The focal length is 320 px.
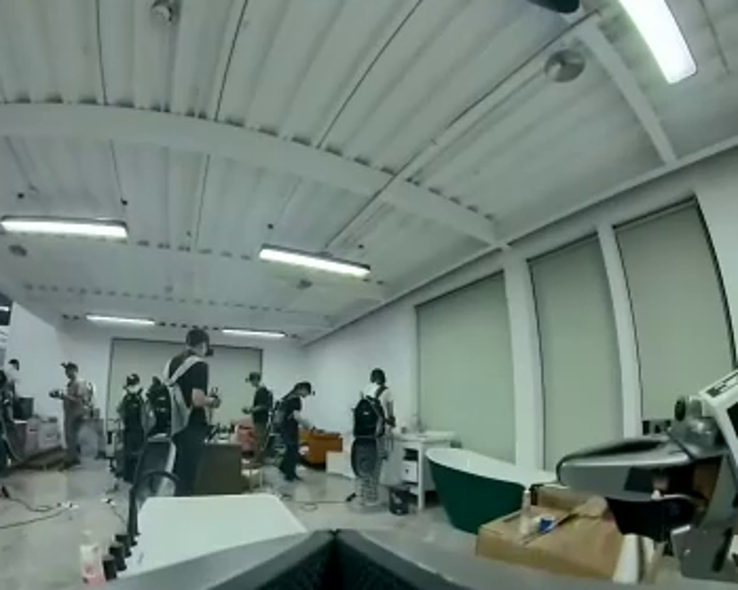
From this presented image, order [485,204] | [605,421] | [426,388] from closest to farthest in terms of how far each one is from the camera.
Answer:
1. [605,421]
2. [485,204]
3. [426,388]

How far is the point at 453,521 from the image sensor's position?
7.872 ft

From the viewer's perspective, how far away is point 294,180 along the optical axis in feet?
8.762

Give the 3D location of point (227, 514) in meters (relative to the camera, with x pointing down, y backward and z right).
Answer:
(1.052, -1.214, -0.692)

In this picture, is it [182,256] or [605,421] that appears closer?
[605,421]

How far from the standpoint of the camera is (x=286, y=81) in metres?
1.812

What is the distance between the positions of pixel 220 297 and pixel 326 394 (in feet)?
8.430

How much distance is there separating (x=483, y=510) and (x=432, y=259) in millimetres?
2958

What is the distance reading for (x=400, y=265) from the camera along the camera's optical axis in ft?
14.119

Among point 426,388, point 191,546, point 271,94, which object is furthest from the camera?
point 426,388

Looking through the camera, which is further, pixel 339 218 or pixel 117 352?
pixel 117 352

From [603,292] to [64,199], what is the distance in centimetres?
494.2

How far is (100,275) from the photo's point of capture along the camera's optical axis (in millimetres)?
3682

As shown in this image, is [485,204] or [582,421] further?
[485,204]

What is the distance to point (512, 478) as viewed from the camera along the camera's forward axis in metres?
2.162

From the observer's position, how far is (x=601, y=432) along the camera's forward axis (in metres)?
2.291

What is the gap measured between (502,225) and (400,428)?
9.321 ft

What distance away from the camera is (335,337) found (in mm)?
5858

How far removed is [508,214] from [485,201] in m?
0.351

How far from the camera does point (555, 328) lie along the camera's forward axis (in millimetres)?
2962

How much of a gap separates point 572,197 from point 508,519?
265.4 cm

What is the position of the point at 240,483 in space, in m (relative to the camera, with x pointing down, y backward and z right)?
(1.726, -2.472, -1.208)

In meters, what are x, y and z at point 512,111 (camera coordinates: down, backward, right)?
(-1.263, -2.038, 0.958)
